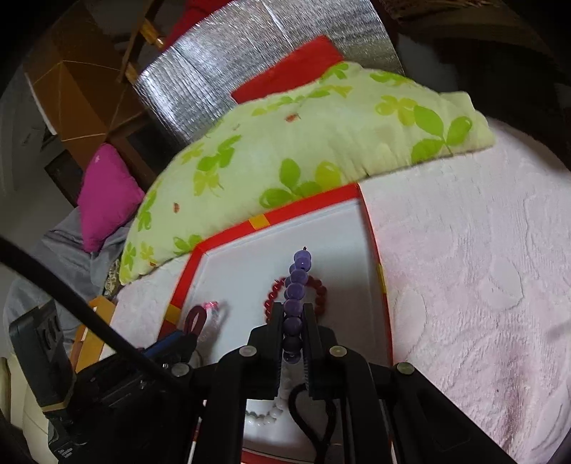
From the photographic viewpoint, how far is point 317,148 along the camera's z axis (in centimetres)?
25.8

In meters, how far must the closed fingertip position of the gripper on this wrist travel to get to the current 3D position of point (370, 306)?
0.074

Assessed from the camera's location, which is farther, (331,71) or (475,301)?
(331,71)

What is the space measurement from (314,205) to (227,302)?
157 millimetres

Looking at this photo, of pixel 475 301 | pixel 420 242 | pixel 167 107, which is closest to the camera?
pixel 475 301

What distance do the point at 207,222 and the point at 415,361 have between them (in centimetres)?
33.9

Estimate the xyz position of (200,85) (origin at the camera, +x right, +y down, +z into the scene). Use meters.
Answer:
(-0.360, -0.665, 0.638)

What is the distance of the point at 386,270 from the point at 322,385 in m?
0.145

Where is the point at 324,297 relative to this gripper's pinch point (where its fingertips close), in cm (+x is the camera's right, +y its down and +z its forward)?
(2.9, 0.4, 5.7)

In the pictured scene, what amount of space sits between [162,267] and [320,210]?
1.253ft

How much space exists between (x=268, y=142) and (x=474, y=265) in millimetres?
287

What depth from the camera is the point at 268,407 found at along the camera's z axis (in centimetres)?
14.5

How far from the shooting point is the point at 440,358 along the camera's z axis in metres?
0.116

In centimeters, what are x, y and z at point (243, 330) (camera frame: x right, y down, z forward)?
(-4.7, 8.1, 21.1)

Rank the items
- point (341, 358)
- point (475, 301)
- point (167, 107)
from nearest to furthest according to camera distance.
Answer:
point (341, 358) → point (475, 301) → point (167, 107)

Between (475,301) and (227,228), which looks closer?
(475,301)

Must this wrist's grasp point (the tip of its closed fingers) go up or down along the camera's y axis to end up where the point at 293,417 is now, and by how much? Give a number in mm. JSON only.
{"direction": "down", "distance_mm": 87}

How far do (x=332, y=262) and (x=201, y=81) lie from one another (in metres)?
0.893

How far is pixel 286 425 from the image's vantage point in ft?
0.428

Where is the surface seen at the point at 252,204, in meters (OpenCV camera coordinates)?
(-0.054, -0.067, 0.312)

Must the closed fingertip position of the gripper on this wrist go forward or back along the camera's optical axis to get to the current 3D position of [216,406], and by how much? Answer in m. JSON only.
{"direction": "back", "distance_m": 0.081}

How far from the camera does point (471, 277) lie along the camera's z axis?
0.137 metres

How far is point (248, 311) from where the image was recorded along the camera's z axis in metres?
0.224

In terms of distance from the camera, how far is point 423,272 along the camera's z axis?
0.541ft

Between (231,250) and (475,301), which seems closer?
(475,301)

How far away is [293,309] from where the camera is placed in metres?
0.120

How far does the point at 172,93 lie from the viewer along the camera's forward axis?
0.654m
